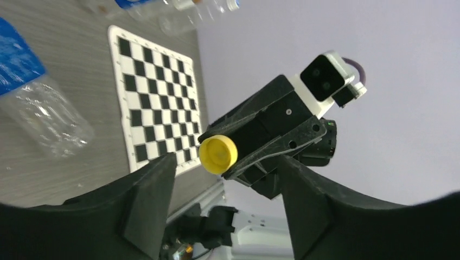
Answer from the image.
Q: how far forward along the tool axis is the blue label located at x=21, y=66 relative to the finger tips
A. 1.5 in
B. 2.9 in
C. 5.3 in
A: C. 5.3 in
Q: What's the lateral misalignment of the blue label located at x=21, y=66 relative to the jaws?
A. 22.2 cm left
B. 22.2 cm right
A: A. 22.2 cm left
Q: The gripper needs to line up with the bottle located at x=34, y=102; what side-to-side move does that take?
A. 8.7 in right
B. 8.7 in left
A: B. 8.7 in left
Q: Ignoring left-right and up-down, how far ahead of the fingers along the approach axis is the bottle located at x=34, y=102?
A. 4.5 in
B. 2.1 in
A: A. 4.5 in
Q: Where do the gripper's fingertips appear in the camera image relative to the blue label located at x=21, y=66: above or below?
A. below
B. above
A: A. below
